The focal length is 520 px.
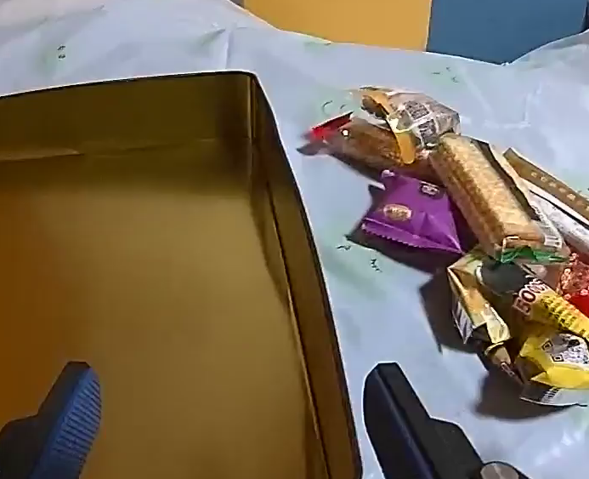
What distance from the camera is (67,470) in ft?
0.289

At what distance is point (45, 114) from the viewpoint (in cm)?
32.6

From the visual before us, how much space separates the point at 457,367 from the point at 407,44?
3.004 ft

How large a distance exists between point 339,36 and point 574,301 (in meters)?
0.887

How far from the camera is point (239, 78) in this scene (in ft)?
1.095

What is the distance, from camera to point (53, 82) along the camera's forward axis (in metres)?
0.488

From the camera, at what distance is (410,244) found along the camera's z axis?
287 millimetres

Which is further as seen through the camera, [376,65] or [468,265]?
[376,65]

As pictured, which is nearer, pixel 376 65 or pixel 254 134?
pixel 254 134

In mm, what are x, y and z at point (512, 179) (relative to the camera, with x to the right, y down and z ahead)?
(130, -35, 290)

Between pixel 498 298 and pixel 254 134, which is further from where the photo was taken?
pixel 254 134

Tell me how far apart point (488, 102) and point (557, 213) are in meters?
0.218

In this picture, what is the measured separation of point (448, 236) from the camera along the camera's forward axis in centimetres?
28.0

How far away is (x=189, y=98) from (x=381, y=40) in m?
0.789

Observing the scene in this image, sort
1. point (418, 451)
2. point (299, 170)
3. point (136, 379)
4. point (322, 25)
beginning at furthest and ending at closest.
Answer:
point (322, 25), point (299, 170), point (136, 379), point (418, 451)

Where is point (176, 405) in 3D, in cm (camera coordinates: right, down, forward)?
(-5.2, 7.5, 22.2)

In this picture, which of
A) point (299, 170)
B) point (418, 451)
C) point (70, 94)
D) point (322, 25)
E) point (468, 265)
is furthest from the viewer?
point (322, 25)

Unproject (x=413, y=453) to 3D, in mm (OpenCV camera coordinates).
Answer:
(22, 38, 86)

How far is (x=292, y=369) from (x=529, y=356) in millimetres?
109

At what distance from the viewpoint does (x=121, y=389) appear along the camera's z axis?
0.226 metres

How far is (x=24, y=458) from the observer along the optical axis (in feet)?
0.252

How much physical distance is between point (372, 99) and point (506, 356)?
197 millimetres

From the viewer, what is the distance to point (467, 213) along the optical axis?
0.280 metres
